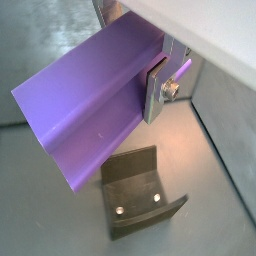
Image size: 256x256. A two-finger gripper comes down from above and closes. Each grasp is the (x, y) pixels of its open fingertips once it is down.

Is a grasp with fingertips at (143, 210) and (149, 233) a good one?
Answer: Yes

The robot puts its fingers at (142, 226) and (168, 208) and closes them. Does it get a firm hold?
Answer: No

